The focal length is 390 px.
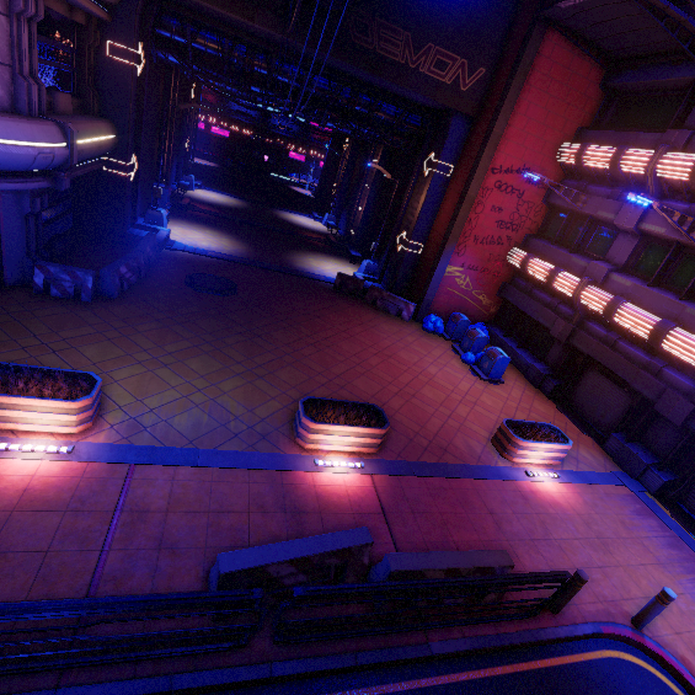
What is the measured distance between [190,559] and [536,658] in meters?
6.12

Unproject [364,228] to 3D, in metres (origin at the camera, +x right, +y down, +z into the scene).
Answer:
(1.24, -8.48, 27.78)

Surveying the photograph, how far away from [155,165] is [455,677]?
26374 millimetres

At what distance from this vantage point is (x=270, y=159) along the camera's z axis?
61.9 meters

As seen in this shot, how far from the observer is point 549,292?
17181 millimetres

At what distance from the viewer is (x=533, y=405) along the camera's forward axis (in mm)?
15150

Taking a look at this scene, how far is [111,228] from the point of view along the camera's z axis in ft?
54.4

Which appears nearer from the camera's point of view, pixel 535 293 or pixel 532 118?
pixel 532 118

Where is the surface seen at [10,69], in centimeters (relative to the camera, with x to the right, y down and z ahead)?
(-810, -669, 949)

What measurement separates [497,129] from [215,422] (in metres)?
15.4

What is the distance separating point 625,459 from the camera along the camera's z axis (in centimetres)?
1278

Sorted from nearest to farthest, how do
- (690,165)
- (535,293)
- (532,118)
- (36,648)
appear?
1. (36,648)
2. (690,165)
3. (532,118)
4. (535,293)

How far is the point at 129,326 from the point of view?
459 inches

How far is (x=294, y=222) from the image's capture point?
1264 inches

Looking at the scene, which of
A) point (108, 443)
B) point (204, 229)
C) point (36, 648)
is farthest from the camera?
point (204, 229)

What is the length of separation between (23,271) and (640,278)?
2011cm

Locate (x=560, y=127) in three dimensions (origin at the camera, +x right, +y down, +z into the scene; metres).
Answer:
(9.00, -9.31, 16.36)

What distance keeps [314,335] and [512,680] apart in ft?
36.0

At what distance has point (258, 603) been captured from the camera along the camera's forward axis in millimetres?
5065

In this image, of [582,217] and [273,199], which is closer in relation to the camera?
[582,217]

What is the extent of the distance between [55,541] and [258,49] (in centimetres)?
2004

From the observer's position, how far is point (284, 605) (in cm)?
524

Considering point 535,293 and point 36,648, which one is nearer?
point 36,648
